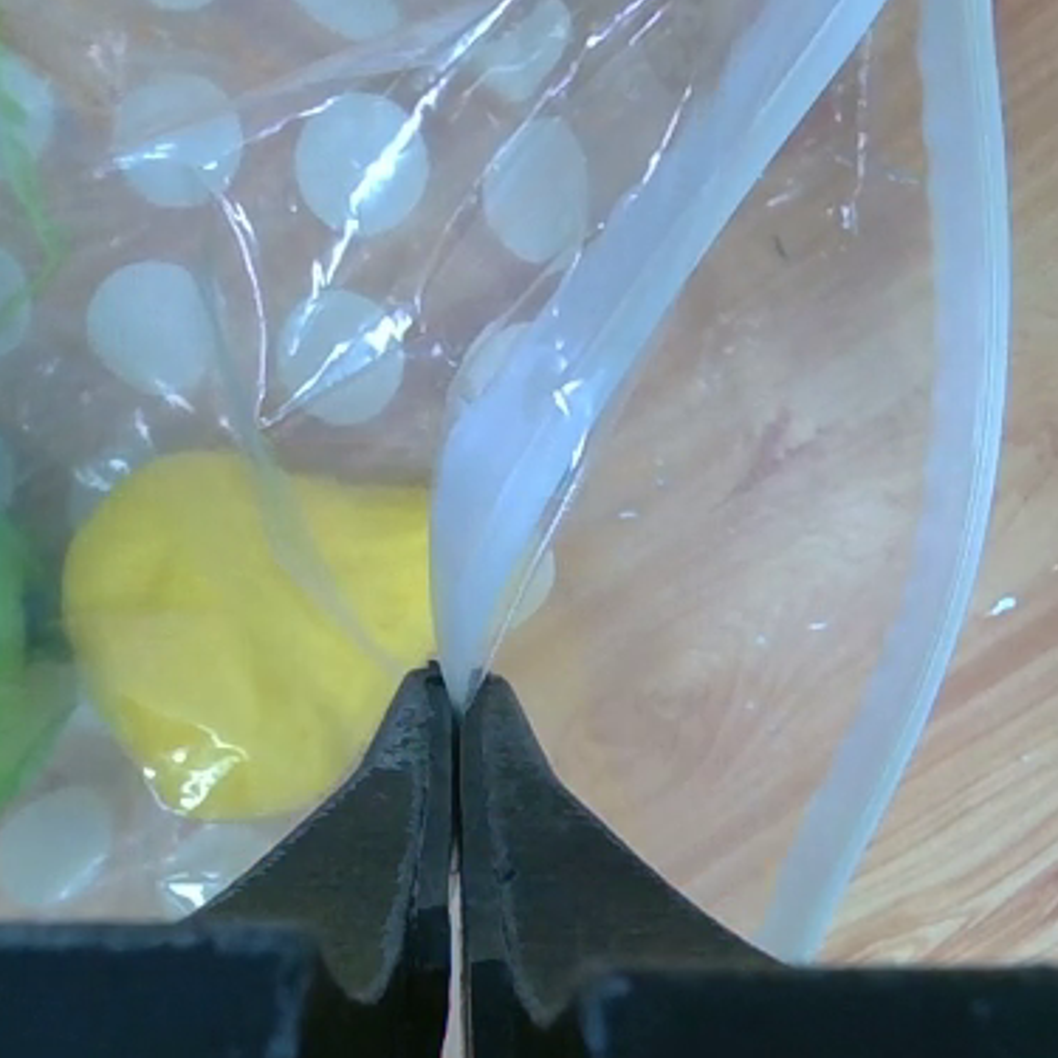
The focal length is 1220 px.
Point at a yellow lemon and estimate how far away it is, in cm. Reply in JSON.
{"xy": [244, 585], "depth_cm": 23.8}
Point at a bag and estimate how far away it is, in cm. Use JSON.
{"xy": [153, 201], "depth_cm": 26.0}
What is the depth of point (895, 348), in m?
0.284
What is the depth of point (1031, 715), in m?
0.302
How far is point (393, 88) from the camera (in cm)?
26.0
